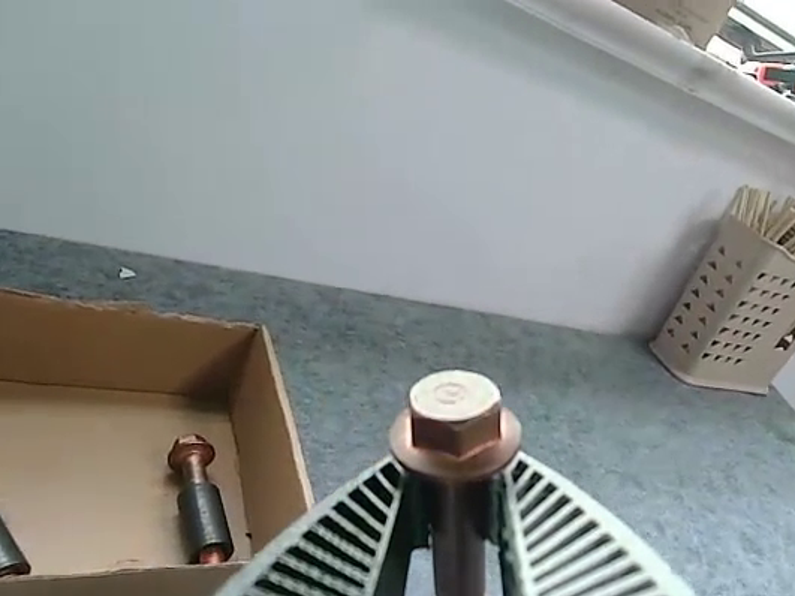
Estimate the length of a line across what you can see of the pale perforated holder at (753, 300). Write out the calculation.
Physical size ≈ 15.2 cm
Opposite edges: (708, 386), (785, 251)
Size in pixels = √((785 − 708)² + (386 − 251)²) = 155 px
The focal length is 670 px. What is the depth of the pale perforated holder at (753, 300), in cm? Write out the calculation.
Distance = focal length × physical size ÷ size in pixels = 670 × 15.2 ÷ 155 = 65.7 cm
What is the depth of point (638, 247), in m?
0.634
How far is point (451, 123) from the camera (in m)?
0.487
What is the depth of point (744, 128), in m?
0.596
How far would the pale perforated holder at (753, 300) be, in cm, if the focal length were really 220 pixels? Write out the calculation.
Distance = focal length × physical size ÷ size in pixels = 220 × 15.2 ÷ 155 = 21.6 cm
